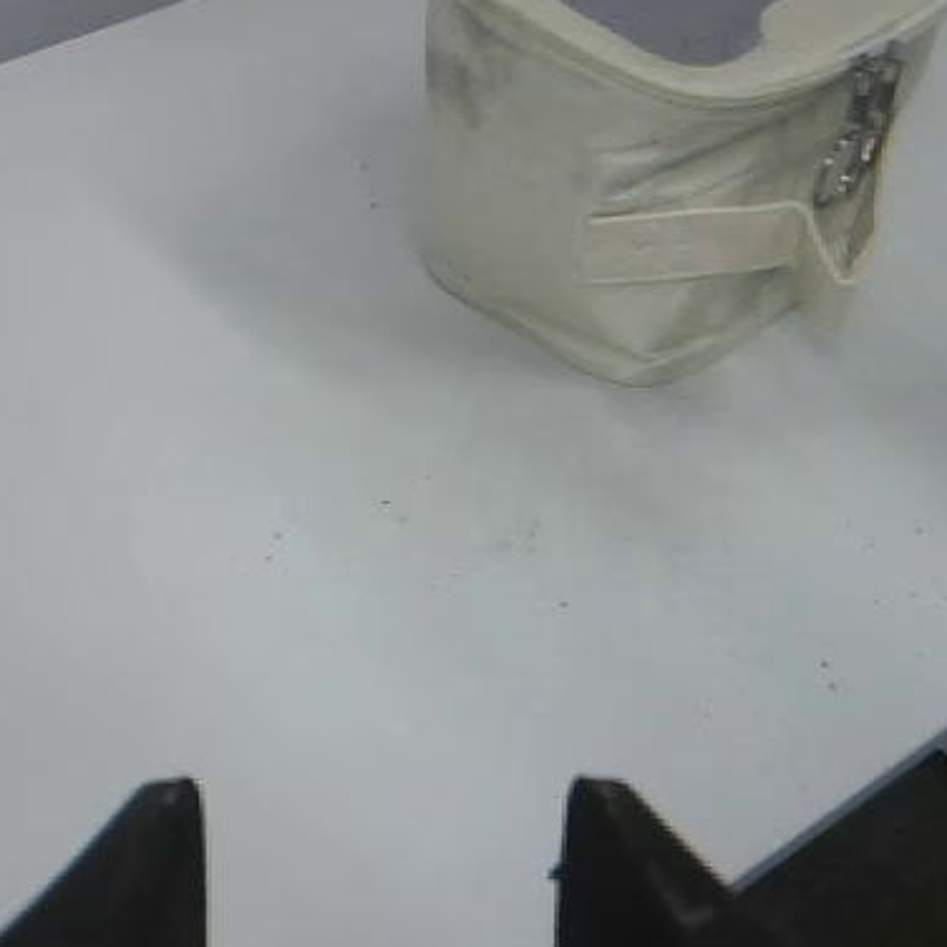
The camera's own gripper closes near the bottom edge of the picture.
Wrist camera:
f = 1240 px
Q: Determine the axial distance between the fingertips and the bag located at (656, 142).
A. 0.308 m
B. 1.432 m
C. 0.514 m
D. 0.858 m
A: A.
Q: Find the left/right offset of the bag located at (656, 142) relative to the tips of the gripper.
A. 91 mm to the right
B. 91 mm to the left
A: A.
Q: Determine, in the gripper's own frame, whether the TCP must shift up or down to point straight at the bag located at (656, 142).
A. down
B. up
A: B.
